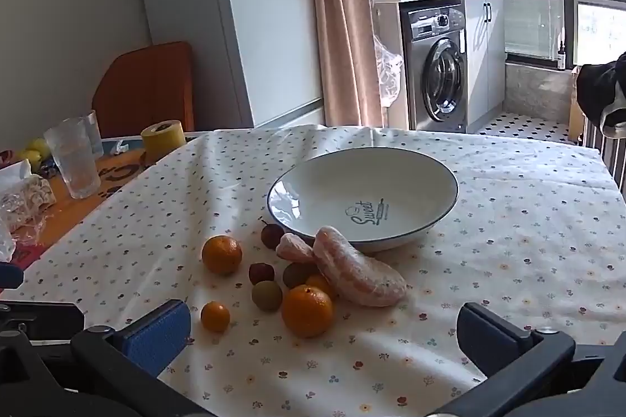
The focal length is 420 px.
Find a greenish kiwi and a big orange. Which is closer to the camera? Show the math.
Greenish kiwi: at (266, 296), depth ≈ 35.3 cm
Big orange: at (307, 310), depth ≈ 31.6 cm
Compare the depths: 31.6 < 35.3
Closer to the camera: big orange
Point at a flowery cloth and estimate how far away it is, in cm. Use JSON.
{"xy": [505, 238], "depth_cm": 39.9}
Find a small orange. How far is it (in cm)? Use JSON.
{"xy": [215, 317], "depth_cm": 33.7}
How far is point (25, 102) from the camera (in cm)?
113.3
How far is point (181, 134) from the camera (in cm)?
74.6
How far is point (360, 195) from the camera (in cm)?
50.0
